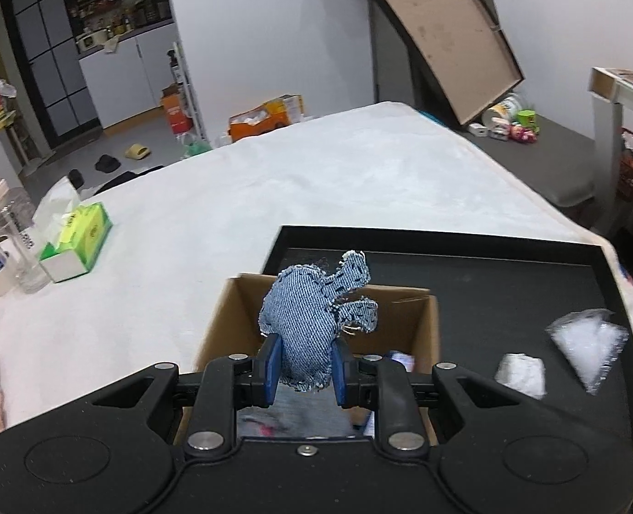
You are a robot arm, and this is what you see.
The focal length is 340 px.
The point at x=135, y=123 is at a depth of 2.21 metres.
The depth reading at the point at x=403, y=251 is 0.38 metres.
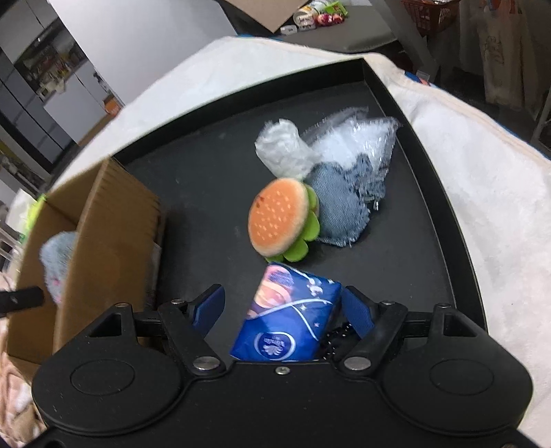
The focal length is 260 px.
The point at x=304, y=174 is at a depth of 0.18 metres.
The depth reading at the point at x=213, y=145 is 0.29 metres.
